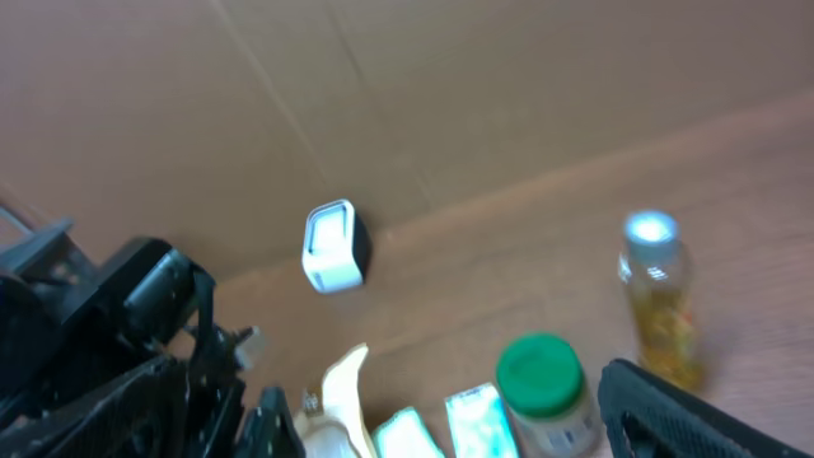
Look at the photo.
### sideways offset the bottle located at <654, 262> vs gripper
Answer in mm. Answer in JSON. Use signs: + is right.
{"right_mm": 167}

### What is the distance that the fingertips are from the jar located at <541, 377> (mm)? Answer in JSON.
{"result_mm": 254}

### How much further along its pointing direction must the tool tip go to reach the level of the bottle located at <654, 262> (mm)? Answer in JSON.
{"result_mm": 170}

